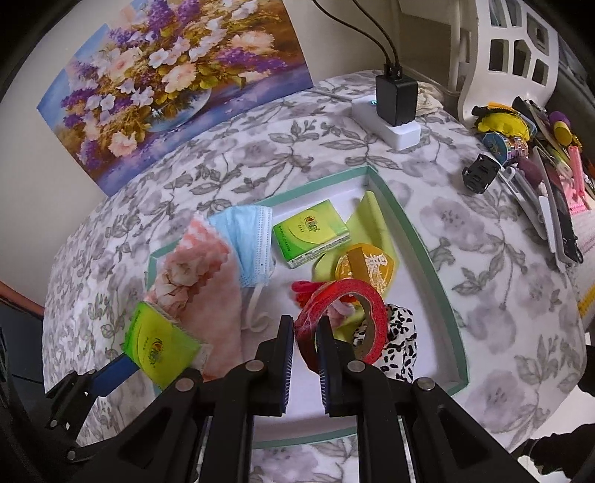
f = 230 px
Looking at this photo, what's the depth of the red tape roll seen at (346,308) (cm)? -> 17.9 cm
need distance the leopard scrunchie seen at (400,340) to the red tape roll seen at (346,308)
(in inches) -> 2.1 in
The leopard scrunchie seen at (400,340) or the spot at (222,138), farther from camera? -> the spot at (222,138)
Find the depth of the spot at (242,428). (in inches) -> 1.9 in
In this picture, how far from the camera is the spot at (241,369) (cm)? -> 7.4 cm
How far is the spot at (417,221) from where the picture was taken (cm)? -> 21.5 cm
